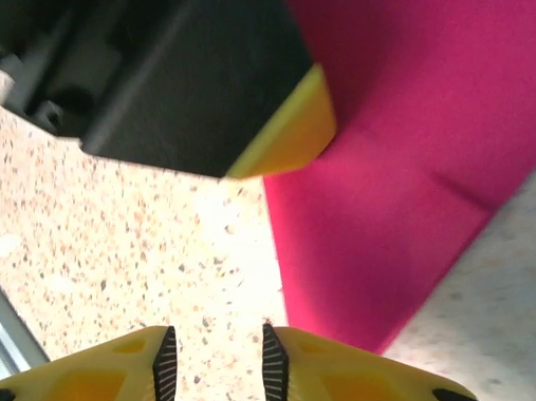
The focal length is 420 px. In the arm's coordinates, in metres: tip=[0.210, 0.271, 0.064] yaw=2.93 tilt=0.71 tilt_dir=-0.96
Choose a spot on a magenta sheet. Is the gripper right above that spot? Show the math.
Magenta sheet: at (427, 27)
Spot straight below the gripper: (307, 294)
Error right in the picture ≈ 0.038 m
Error up in the picture ≈ 0.081 m
Picture right, in the arm's axes = (cos(yaw), sin(yaw)) = (cos(2.93), sin(2.93)) = (-0.978, 0.210)
Picture up, in the arm's axes = (-sin(yaw), cos(yaw)) = (-0.210, -0.978)
Move = error right * picture right + error up * picture up = 0.038 * (-0.978, 0.210) + 0.081 * (-0.210, -0.978) = (-0.054, -0.071) m
New position = tip + move = (0.210, 0.271) + (-0.054, -0.071) = (0.156, 0.200) m
Distance to move = sqrt((-0.054)^2 + (-0.071)^2) = 0.089 m
Lined up (within 0.02 m)? 0.089 >= 0.02, so no
